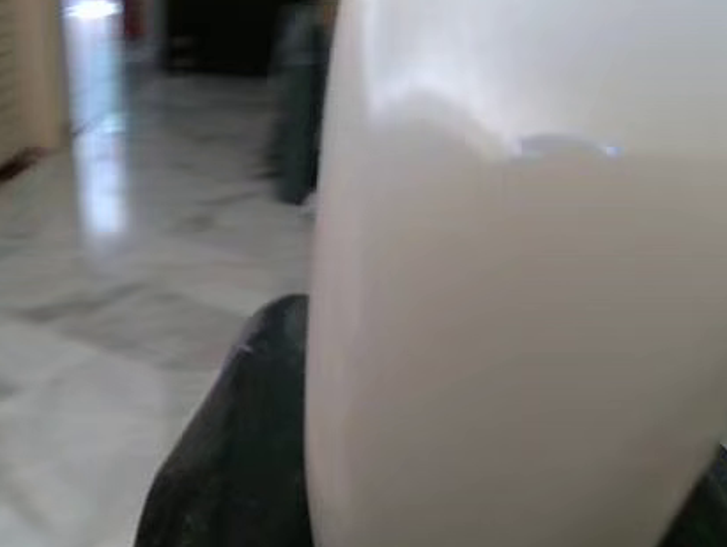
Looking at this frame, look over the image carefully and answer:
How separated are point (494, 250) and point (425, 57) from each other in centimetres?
1.8

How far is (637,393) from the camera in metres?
0.066

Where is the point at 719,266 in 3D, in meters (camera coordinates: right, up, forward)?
(0.030, 0.001, 0.064)

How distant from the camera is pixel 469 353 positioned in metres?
0.066

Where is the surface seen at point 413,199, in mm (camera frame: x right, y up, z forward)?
(4, 7, 65)

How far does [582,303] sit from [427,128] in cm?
2.0

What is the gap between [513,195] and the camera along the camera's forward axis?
0.063 m

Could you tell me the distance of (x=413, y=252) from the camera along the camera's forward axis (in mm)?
66

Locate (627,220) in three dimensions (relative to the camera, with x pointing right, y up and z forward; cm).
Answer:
(2.2, 0.4, 6.3)

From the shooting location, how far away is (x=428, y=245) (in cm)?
6.5

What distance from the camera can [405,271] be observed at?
0.066 m

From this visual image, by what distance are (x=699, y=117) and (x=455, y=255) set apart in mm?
23

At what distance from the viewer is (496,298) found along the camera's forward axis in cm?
6.5

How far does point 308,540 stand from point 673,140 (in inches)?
1.76

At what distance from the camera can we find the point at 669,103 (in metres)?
0.062

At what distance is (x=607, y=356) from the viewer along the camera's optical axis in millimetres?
65
